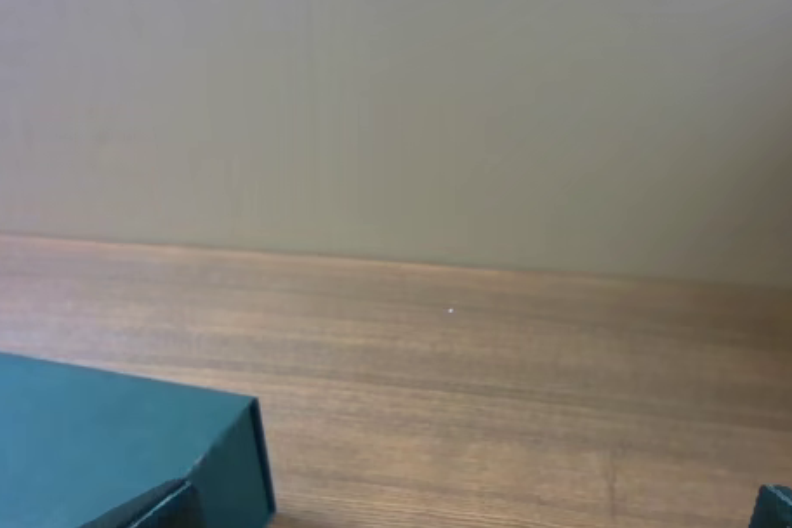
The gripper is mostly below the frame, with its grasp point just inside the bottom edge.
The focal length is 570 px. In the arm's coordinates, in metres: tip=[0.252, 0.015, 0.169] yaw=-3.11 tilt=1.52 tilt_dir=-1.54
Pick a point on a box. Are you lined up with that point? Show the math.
Box: pixel (85, 454)
Where the gripper would land if it went straight down: below the image
Offset right in the image ~ -0.166 m
Offset up in the image ~ 0.113 m
Image right, in the arm's axes = (cos(yaw), sin(yaw)) = (cos(-3.11), sin(-3.11)) = (-1.000, -0.032)
Image up, in the arm's axes = (-sin(yaw), cos(yaw)) = (0.032, -1.000)
Move = offset right * image right + offset up * image up = -0.166 * (-1.000, -0.032) + 0.113 * (0.032, -1.000) = (0.170, -0.108) m
New position = tip + move = (0.252, 0.015) + (0.170, -0.108) = (0.422, -0.093) m
Length of the move = sqrt(0.170**2 + (-0.108)**2) = 0.201 m
Lined up (within 0.02 m)? 0.201 >= 0.02, so no
